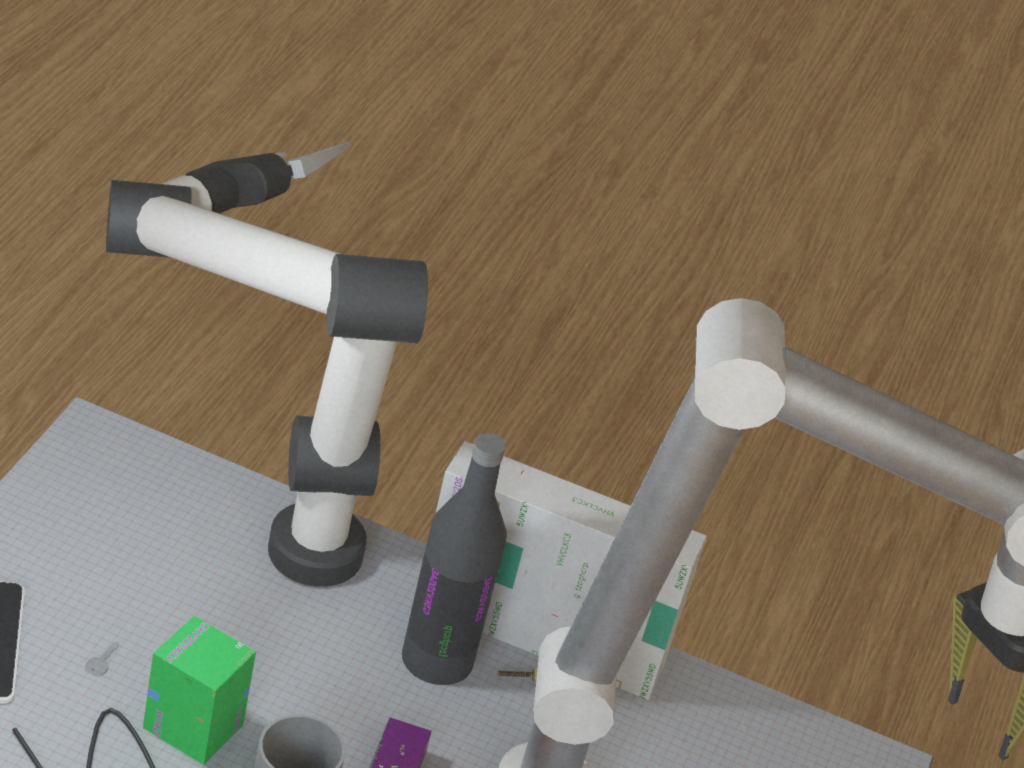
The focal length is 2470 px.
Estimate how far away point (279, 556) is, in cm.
259.1
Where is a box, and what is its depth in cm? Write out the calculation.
Location: (198, 689)
Edge pixels: (167, 741), (229, 636)
Apparent size = sqrt((229 - 167)^2 + (741 - 636)^2) = 122 px
Physical size: about 12.3 cm
Depth = focal length * physical size / apparent size = 2470 * 12.3 / 122 = 249.0 cm
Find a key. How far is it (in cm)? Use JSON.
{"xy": [100, 662], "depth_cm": 245.9}
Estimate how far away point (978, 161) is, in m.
4.748
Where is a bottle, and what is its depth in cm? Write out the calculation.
Location: (458, 574)
Edge pixels: (425, 549), (498, 567)
Apparent size = sqrt((498 - 425)^2 + (567 - 549)^2) = 75 px
Physical size: about 7.4 cm
Depth = focal length * physical size / apparent size = 2470 * 7.4 / 75 = 243.7 cm
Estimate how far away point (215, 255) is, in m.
2.499
